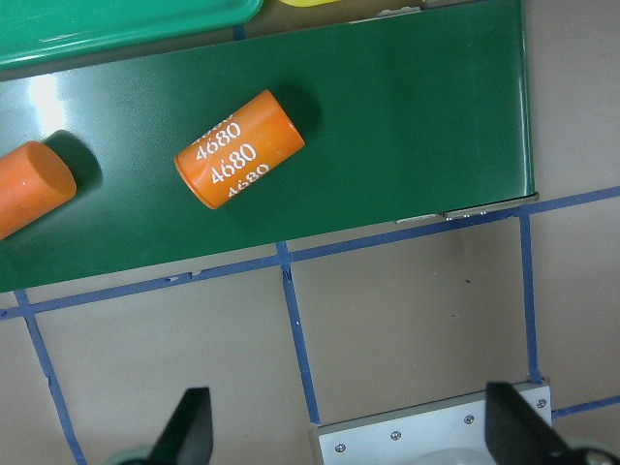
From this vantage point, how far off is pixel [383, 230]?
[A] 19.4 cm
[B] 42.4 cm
B
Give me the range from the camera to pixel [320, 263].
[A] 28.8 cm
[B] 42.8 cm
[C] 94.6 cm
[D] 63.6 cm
B
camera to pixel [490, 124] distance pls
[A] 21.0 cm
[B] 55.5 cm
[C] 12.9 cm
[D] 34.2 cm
D
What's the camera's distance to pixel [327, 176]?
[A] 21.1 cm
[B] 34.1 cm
B
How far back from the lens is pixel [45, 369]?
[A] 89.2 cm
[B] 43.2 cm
B
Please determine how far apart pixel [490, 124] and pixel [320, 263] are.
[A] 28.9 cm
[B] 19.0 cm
B
